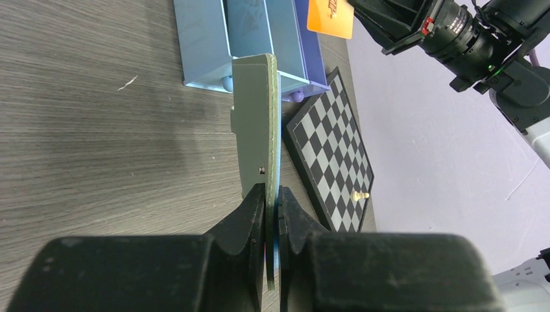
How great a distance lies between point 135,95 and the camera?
248 mm

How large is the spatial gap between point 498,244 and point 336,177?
46.7 centimetres

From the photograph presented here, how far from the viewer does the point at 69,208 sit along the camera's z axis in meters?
0.193

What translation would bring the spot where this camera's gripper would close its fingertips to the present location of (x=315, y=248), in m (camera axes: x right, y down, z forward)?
(0.008, -0.007, -0.114)

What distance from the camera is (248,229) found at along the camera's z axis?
0.086m

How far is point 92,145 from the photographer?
213 mm

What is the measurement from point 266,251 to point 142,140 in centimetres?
18.8

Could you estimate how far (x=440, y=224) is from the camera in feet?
2.389

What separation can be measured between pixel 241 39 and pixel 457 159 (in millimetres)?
636

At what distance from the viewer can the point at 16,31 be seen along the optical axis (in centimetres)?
18.5

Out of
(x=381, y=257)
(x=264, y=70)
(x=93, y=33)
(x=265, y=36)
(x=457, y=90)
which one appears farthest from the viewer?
(x=457, y=90)

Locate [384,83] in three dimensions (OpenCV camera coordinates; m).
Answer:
(0.308, -0.205, 0.784)

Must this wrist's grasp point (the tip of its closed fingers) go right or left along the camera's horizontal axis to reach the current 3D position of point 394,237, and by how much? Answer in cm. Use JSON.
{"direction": "right", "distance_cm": 1.8}

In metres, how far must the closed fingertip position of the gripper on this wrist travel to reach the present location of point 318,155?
0.352

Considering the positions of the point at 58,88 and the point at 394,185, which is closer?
the point at 58,88

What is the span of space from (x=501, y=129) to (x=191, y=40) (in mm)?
721

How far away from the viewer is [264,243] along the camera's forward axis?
10.7 cm

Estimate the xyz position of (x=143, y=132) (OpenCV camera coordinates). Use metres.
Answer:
(-0.118, -0.021, 0.249)

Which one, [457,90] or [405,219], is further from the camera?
[405,219]

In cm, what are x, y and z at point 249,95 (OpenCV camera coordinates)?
(-1.0, -2.3, 10.7)

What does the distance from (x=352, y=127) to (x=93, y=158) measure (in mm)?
572

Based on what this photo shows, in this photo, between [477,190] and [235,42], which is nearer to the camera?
[235,42]

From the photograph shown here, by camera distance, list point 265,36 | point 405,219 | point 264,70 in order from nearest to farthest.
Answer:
1. point 264,70
2. point 265,36
3. point 405,219

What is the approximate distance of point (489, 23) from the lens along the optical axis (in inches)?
12.91

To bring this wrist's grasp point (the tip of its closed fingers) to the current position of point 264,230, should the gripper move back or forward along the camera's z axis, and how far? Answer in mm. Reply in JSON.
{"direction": "back", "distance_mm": 42}

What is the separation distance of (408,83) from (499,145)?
0.259 meters

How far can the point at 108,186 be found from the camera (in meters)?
0.217
